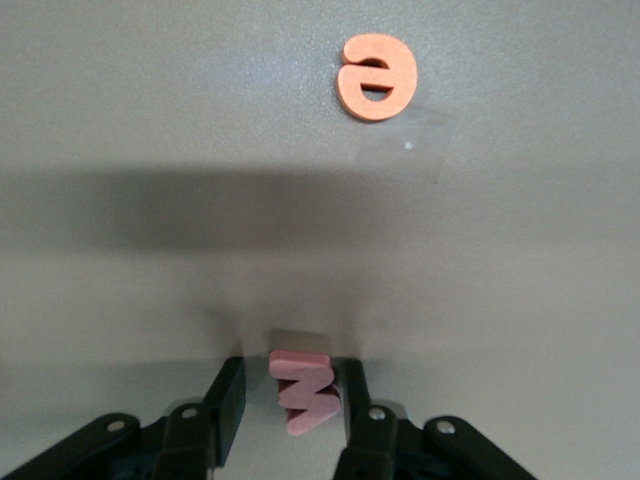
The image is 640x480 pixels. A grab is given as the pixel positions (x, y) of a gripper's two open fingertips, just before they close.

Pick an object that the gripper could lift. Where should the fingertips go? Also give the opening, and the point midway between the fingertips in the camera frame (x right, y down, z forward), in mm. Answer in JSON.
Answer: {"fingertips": [[326, 14], [417, 138]], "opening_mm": 49, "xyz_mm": [17, -53, 127]}

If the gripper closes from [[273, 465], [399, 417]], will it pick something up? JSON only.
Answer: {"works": false, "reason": "misses"}

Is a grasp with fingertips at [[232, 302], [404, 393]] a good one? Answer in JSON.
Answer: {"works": false, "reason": "slips"}

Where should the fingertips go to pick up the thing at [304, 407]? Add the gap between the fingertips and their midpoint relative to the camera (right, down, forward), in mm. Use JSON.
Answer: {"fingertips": [[233, 420], [382, 343]], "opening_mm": 69, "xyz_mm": [-7, 57, 155]}

